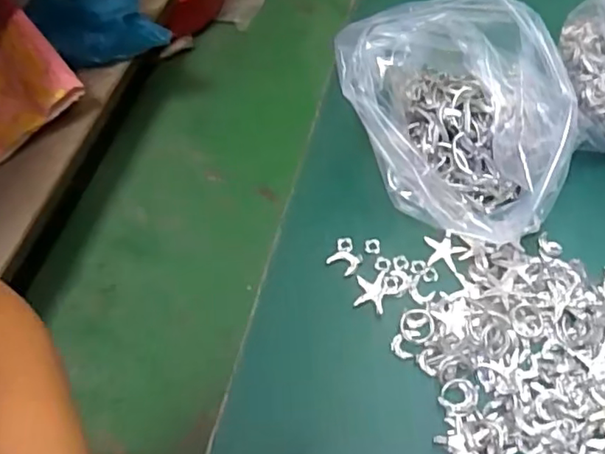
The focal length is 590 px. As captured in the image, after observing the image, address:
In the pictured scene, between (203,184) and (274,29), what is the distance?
43.9cm

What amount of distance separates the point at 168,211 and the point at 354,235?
89.6 cm

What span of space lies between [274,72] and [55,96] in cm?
48.4

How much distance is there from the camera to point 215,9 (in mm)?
1471

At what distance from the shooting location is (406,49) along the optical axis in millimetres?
349

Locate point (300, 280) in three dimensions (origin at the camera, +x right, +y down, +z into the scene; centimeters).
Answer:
(0.0, 3.4, 37.4)

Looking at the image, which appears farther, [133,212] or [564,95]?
[133,212]

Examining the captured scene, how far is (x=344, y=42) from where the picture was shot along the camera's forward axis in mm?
361

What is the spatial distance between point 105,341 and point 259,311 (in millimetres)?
831

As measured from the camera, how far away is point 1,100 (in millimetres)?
1086

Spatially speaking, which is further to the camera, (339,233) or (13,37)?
(13,37)

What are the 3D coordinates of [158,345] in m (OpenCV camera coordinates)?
(-0.254, 0.212, 1.096)

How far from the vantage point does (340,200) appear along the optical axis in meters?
0.403

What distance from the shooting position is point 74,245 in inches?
47.17

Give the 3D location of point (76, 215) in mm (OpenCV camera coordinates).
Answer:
(-441, -23, 1223)

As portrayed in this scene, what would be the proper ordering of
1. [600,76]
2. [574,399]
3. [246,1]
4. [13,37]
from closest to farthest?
[574,399] < [600,76] < [13,37] < [246,1]

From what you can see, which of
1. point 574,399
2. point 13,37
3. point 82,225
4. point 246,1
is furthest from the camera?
point 246,1

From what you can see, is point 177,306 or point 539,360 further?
point 177,306

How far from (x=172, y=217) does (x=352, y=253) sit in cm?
89.4

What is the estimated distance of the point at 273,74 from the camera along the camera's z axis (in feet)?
4.391

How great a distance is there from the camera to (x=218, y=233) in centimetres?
120.5

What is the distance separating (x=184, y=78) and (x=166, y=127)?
0.131 meters

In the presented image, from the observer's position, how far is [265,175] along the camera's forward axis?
1.246 meters
